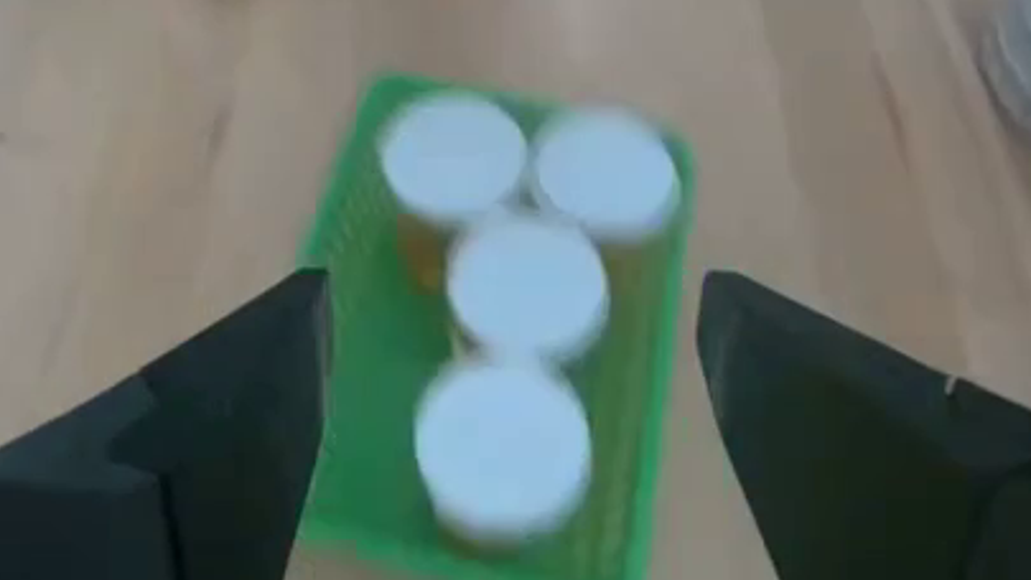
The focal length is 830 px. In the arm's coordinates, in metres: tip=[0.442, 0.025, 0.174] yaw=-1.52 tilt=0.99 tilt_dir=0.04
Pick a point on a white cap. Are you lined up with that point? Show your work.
White cap: at (502, 428)
Going straight down, the gripper lands at: (467, 532)
Error right in the image ≈ 0.009 m
Error up in the image ≈ 0.025 m
Image right, in the arm's axes = (cos(yaw), sin(yaw)) = (cos(-1.52), sin(-1.52)) = (0.051, -0.999)
Image up, in the arm's axes = (-sin(yaw), cos(yaw)) = (0.999, 0.051)
Move = error right · image right + error up · image up = 0.009 · (0.051, -0.999) + 0.025 · (0.999, 0.051) = (0.025, -0.008) m
New position = tip + move = (0.442, 0.025) + (0.025, -0.008) = (0.467, 0.017) m
Distance to move = √(0.025² + (-0.008)²) = 0.026 m
Lined up (within 0.02 m)? 0.026 ≥ 0.02, so no
